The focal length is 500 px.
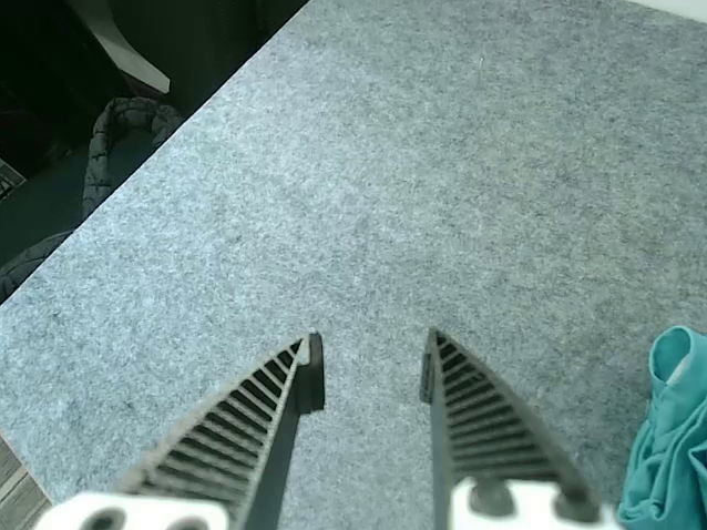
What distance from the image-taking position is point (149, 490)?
0.081 meters

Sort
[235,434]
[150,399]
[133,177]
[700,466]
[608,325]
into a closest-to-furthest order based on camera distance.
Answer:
[235,434] → [700,466] → [608,325] → [150,399] → [133,177]

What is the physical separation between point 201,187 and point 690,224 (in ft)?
1.219

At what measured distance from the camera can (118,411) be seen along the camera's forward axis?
35.4cm

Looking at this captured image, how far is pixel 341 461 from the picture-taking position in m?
0.314

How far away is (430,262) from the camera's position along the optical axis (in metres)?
0.360

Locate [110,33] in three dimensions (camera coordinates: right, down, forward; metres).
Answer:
(-0.498, -0.473, 1.027)

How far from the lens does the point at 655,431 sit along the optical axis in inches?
10.87

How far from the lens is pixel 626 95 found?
0.391 meters

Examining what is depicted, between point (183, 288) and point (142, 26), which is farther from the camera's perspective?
point (142, 26)

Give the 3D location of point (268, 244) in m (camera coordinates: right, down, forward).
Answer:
(-0.067, -0.016, 0.393)

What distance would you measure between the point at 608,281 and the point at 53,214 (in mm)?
720

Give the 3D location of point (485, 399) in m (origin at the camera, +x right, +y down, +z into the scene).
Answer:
(0.028, 0.028, 0.105)

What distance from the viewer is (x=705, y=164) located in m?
0.354

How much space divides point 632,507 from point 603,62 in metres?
0.331

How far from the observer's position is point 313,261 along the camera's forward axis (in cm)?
37.9

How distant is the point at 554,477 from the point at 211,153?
1.370 ft

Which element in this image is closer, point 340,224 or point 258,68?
point 340,224

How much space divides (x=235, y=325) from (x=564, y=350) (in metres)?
0.226

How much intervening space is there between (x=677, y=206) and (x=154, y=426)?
0.390m

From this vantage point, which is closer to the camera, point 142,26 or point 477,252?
point 477,252

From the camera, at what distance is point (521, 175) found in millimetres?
378

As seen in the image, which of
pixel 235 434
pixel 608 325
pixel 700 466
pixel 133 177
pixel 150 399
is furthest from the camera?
pixel 133 177
